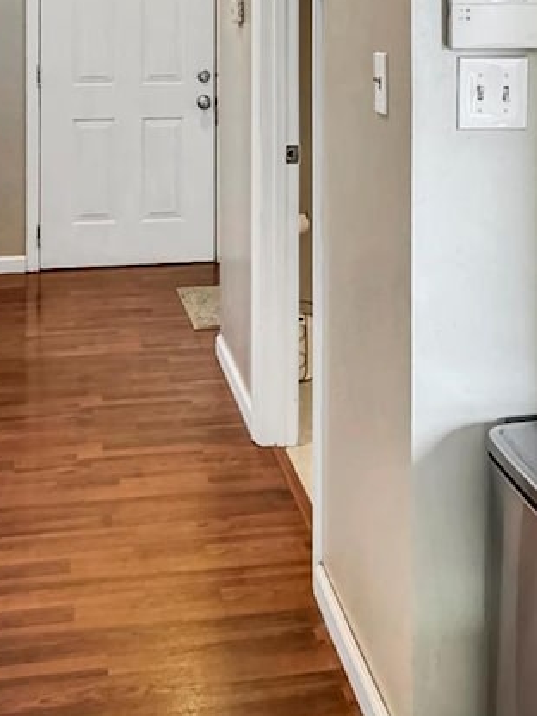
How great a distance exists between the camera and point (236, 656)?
2367mm

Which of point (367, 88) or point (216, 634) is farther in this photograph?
point (216, 634)

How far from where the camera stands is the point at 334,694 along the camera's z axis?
7.35 ft

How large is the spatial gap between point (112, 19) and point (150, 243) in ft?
4.11

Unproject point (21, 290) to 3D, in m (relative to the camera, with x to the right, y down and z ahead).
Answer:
(-1.28, -0.35, 5.59)

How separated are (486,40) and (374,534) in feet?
3.10

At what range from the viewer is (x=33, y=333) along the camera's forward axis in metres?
4.80

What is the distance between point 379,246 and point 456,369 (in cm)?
28

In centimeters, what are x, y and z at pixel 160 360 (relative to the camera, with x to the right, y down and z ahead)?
(-44, 1, 442)

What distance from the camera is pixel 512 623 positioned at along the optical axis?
1688 millimetres

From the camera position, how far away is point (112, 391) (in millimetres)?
4044

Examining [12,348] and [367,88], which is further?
[12,348]

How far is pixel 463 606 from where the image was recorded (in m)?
1.88

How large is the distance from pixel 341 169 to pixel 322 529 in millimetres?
859

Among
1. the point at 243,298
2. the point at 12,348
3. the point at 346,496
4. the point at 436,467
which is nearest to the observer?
the point at 436,467

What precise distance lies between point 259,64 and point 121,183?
2851mm

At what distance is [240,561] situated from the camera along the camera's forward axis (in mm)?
2778

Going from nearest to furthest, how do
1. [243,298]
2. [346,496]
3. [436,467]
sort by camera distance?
[436,467] < [346,496] < [243,298]

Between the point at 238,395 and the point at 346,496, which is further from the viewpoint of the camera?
the point at 238,395

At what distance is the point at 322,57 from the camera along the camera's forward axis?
2.33 meters

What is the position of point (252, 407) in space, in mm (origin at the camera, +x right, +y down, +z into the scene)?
(-54, 157, 3584)

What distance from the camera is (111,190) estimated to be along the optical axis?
5.97 meters

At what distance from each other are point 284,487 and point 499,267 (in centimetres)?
156
